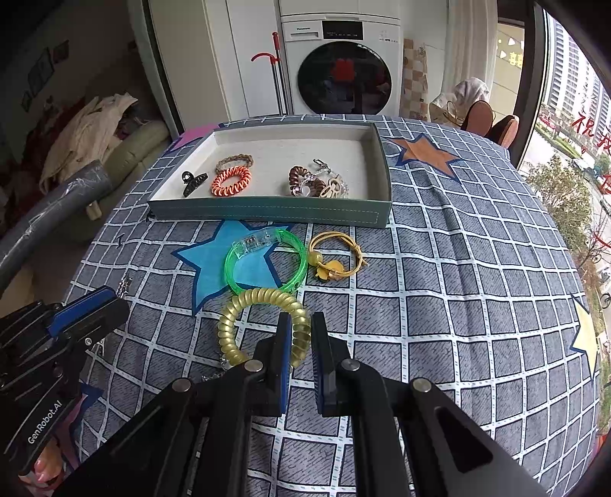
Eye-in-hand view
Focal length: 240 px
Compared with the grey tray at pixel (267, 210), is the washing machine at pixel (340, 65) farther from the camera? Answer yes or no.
yes
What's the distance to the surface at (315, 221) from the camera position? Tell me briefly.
23.7 centimeters or so.
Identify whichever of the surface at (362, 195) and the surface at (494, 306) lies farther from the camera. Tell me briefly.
The surface at (362, 195) is the farther one.
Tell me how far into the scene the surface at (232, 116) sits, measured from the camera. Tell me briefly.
It's roughly 94.1 centimeters from the lens.
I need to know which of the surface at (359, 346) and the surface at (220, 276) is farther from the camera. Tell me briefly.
The more distant is the surface at (220, 276).
